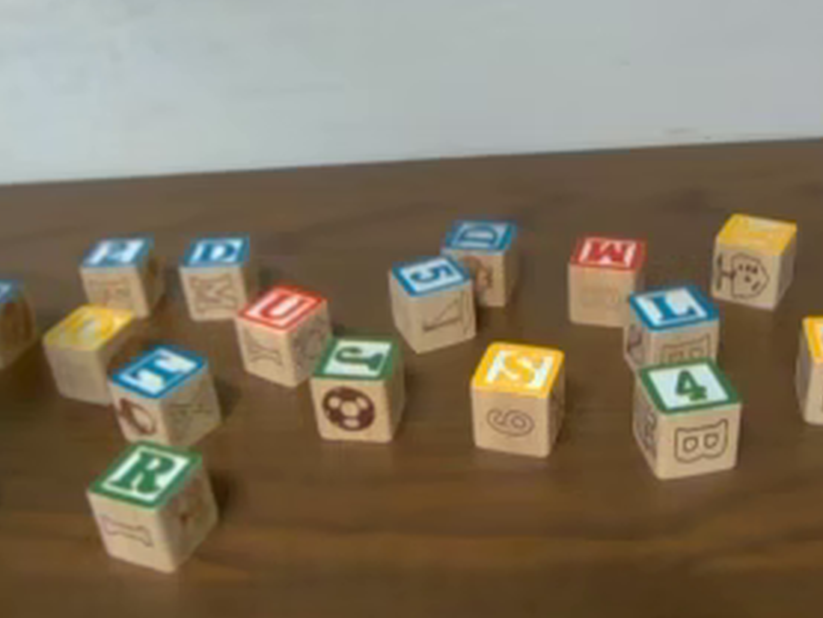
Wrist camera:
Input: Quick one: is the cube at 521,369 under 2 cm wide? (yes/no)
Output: No.
